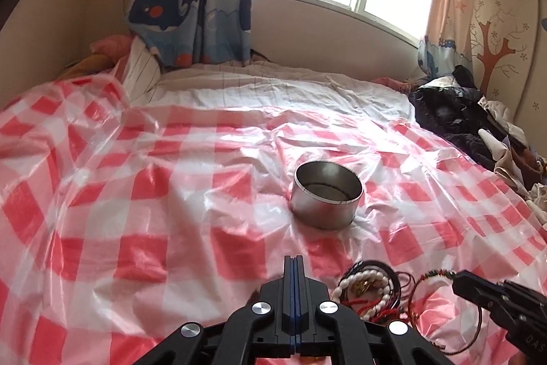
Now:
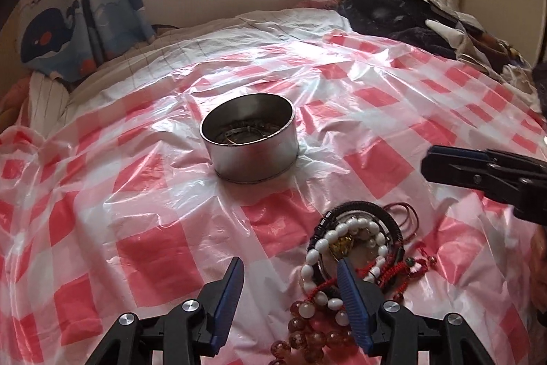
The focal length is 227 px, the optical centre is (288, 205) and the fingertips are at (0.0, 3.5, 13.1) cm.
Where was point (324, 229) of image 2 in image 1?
[355, 270]
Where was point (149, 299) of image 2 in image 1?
[225, 274]
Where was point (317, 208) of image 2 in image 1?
[352, 257]
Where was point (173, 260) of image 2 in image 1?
[251, 255]
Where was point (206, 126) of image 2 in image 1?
[298, 175]
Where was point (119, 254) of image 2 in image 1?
[211, 235]
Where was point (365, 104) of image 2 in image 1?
[405, 195]
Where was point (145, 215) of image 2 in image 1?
[238, 217]
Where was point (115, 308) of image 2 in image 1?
[190, 270]
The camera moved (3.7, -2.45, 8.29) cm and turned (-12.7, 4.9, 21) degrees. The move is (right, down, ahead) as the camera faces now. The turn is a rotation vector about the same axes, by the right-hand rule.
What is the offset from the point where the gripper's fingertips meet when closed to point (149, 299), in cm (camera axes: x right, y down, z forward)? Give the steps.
Match in image 1: (225, 274)
Lens distortion: too large to triangulate
Depth by eye ≈ 12.3 cm
Right of the camera ≈ -9.4 cm
Down from the camera ≈ 6.4 cm
From the fingertips = (right, down, depth) - fingertips = (-9.4, 6.4, 12.3) - (0.0, 3.5, 13.1) = (-9.4, 2.9, -0.8) cm
If I closed now, would that point be between the fingertips? no
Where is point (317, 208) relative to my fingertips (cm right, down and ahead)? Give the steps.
Match in image 1: (352, 257)
Lens distortion: too large to triangulate
Depth by eye ≈ 18.9 cm
Right of the camera = (x - centre x) * depth / focal length = (317 - 288) * 18.9 / 227 = 2.4 cm
Down from the camera = (y - centre y) * depth / focal length = (208 - 205) * 18.9 / 227 = 0.2 cm
From the fingertips = (right, down, depth) - fingertips = (2.4, 0.2, 18.9) - (0.0, 3.5, 13.1) = (2.4, -3.3, 5.8) cm
If I closed now, would that point be between the fingertips? no
